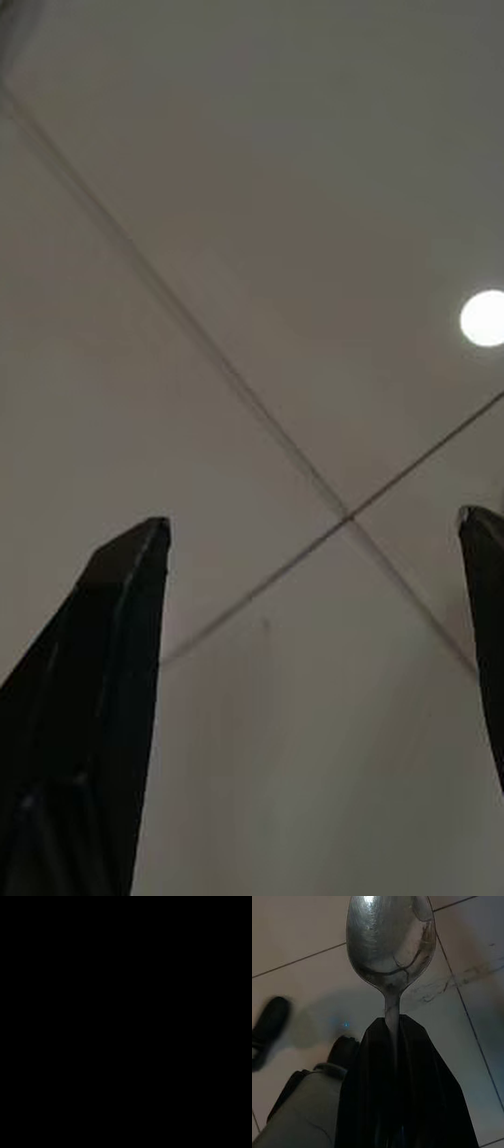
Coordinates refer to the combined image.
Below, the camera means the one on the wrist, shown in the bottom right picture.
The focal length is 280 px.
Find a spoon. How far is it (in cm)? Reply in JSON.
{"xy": [391, 933], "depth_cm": 11.7}
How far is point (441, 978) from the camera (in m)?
0.665
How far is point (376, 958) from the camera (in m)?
0.119
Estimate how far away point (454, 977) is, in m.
0.663
